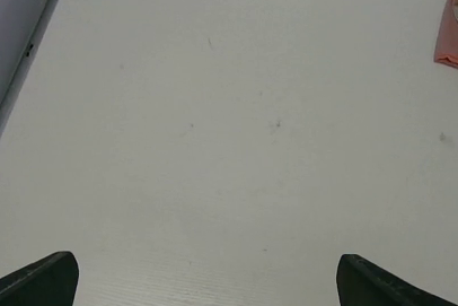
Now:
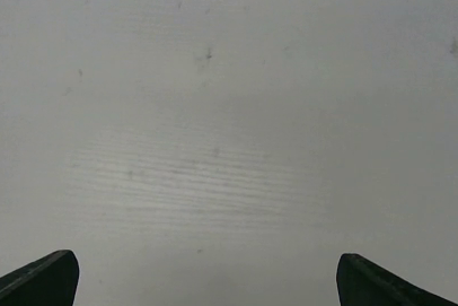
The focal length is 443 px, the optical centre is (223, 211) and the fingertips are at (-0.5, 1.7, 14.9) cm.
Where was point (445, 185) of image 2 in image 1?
[443, 224]
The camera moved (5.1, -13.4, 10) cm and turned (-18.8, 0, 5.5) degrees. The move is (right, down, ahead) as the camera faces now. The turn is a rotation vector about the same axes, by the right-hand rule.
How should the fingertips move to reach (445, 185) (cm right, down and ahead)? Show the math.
Same point in image 1: (443, 224)
Lens distortion: small
Without the rotation = (443, 224) rotated by (18.8, 0, -5.5) degrees = (448, 52)
Shift in y = 52 - 185 = -133 px
Pixels from centre = 52 - 211 = -159 px
Depth = (focal length * move down - pixels from centre * move ahead) / shift = (443 * (-13.4) - (-159) * 10) / (-133) = (-5936.2 - (-1590)) / (-133) = -4346.2 / (-133) = 32.7 cm
Right of the camera: about 16.6 cm
Down from the camera: about -1.9 cm
Offset = (right, down, depth) - fingertips = (16.6, -1.9, 32.7) - (-0.5, 1.7, 14.9) = (17.1, -3.6, 17.8) cm
Between the fingers? no
